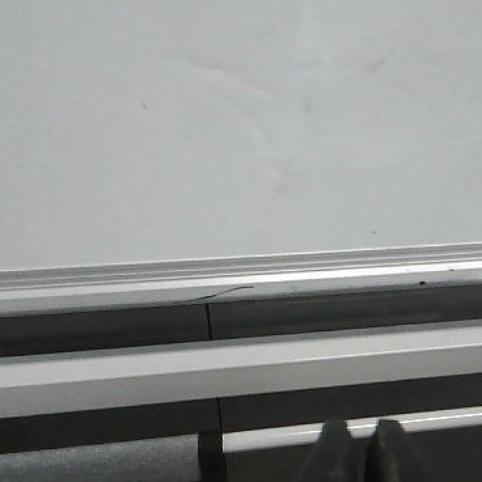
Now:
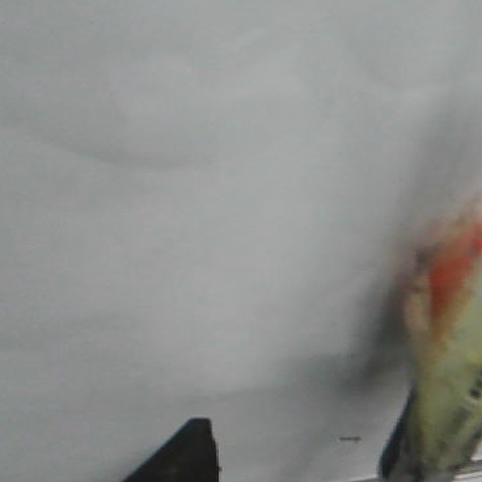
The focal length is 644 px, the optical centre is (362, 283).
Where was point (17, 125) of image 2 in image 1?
out of view
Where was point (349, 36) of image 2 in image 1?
out of view
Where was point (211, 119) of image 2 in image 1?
out of view
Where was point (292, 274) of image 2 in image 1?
out of view
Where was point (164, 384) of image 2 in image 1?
out of view
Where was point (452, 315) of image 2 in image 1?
out of view
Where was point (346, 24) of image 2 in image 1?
out of view
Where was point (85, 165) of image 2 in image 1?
out of view
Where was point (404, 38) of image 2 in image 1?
out of view
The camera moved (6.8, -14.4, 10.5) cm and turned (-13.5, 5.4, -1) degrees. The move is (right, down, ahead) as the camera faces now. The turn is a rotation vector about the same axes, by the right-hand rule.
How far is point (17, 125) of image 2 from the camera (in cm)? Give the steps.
In image 1: out of view, so can't triangulate
Depth ≈ 7.6 cm
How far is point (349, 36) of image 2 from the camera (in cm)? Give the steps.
In image 1: out of view, so can't triangulate
Depth ≈ 7.9 cm
